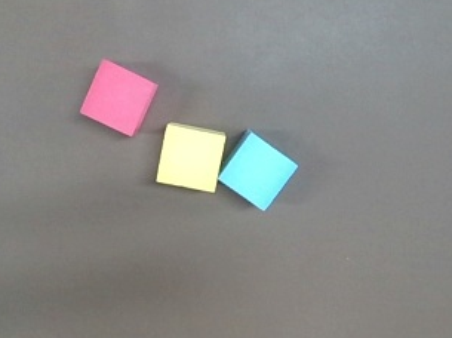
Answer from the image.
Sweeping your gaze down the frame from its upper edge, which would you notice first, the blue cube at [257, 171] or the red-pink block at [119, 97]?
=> The red-pink block
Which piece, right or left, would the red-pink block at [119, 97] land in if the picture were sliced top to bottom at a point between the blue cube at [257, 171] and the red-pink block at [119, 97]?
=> Left
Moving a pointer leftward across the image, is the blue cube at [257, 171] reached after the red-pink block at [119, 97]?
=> No
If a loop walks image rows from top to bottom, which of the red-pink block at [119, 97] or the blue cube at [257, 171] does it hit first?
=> The red-pink block
